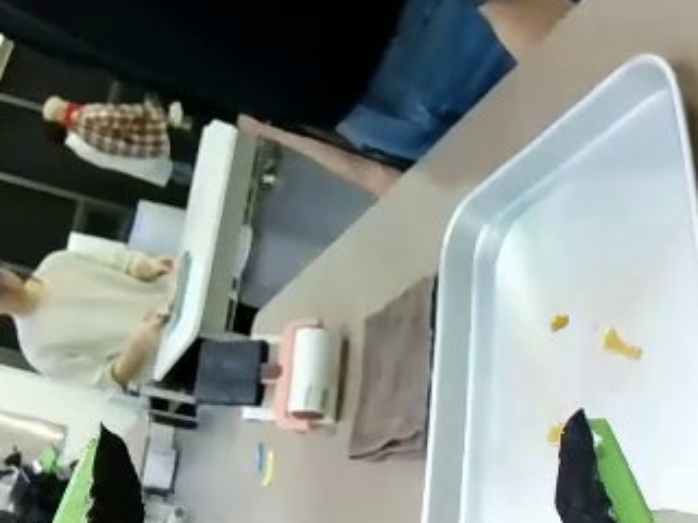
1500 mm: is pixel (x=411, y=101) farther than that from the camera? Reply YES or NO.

NO

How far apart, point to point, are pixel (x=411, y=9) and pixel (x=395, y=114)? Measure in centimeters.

They're about 13.5 cm apart.

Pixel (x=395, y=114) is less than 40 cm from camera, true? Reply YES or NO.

NO

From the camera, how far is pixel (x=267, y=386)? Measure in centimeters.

It's roughly 102.9 cm from the lens.

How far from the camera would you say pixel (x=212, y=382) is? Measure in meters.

It's roughly 1.016 m from the lens.

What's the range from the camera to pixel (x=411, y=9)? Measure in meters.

Estimated at 0.853 m.

